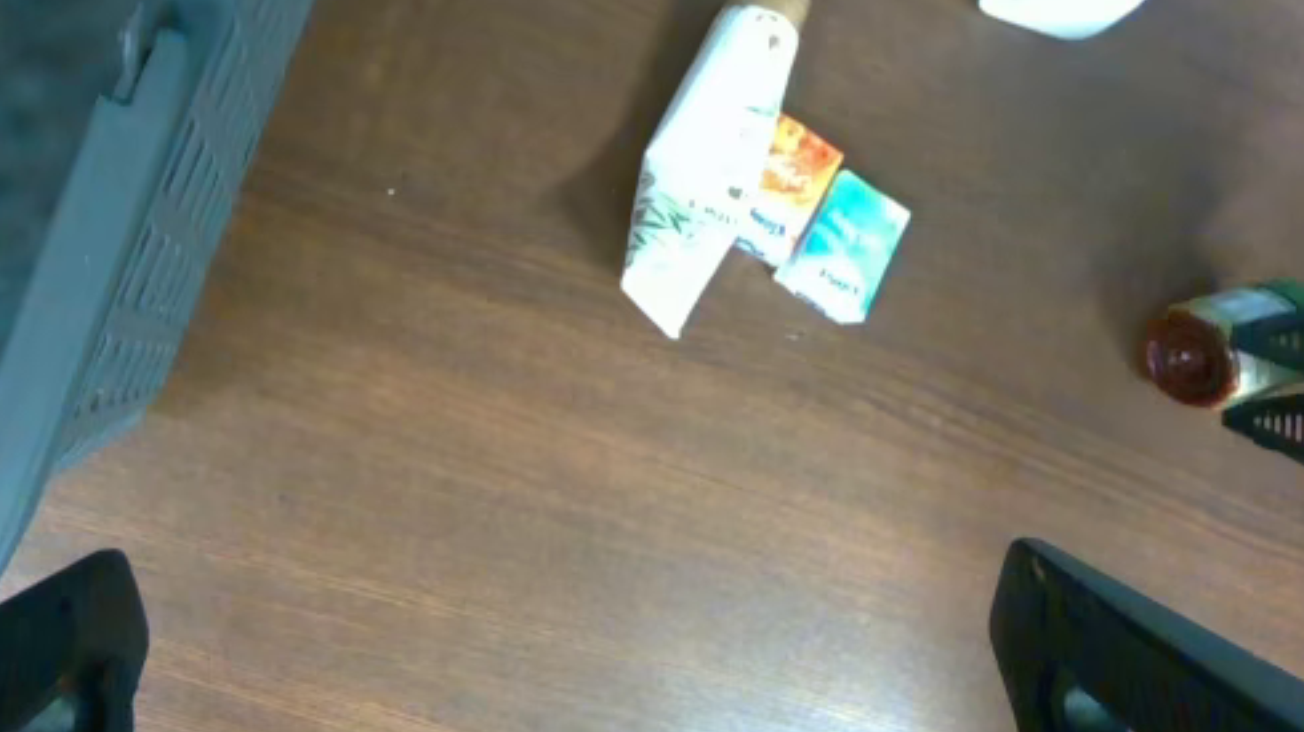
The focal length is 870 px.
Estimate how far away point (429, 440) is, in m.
0.46
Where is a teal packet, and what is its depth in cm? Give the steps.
Pixel: (834, 270)
Edge pixels: (815, 305), (883, 194)
Span in the image = √((883 - 815)² + (305 - 194)²) = 130 px
True span ≈ 7.7 cm
Distance from the camera = focal length × true span / span in the image = 870 × 7.7 / 130 = 51.5 cm
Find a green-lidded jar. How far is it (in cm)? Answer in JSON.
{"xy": [1206, 376], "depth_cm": 51.8}
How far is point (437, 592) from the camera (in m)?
0.45
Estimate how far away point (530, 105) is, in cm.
49.5
